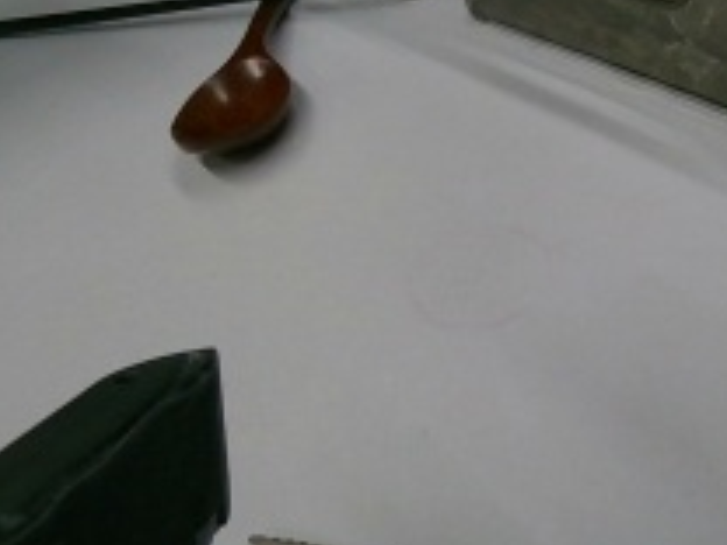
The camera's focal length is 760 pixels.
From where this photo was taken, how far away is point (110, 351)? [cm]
22.7 cm.
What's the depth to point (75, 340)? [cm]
23.5 cm.
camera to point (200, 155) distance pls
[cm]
29.0 cm.
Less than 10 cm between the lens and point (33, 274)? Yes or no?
No.
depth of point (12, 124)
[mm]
347 mm.
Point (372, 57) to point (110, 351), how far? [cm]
15.2 cm.
